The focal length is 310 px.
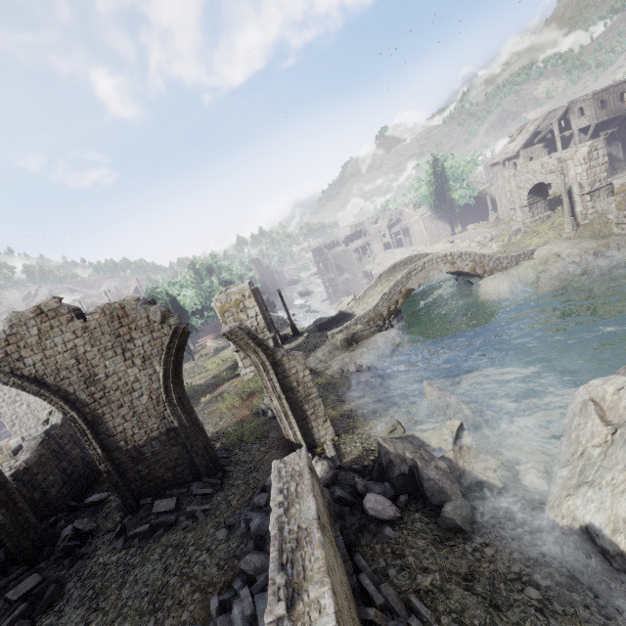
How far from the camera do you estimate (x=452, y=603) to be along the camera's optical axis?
585 centimetres

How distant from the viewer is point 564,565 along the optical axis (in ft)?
20.7

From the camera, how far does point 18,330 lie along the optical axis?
9.15m

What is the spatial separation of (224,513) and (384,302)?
750 inches

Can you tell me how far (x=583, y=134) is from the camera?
116ft

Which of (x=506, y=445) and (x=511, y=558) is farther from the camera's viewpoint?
(x=506, y=445)

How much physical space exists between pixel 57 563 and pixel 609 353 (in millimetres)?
22818

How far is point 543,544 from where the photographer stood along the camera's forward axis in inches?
271

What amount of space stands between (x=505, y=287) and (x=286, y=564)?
26.1 m

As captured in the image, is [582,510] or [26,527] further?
[26,527]

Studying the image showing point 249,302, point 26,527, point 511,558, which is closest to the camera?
point 511,558

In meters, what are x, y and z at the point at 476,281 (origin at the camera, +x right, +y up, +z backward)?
(14.92, 2.89, -28.50)

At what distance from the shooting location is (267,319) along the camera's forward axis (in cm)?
2208

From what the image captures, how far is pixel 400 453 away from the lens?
9414 millimetres

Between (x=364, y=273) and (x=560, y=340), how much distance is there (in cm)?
5215

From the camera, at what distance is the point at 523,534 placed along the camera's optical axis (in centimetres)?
718

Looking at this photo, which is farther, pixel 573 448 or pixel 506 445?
pixel 506 445

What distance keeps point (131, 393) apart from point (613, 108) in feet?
166

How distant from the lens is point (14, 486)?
37.2ft

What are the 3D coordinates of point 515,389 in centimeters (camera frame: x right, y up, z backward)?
(899, -340, -1387)

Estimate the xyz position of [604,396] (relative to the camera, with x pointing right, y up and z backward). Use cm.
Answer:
(827, -237, -887)

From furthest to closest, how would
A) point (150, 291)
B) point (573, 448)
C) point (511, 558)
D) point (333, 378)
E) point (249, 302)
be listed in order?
point (150, 291), point (249, 302), point (333, 378), point (573, 448), point (511, 558)

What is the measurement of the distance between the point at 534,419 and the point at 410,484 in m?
6.72
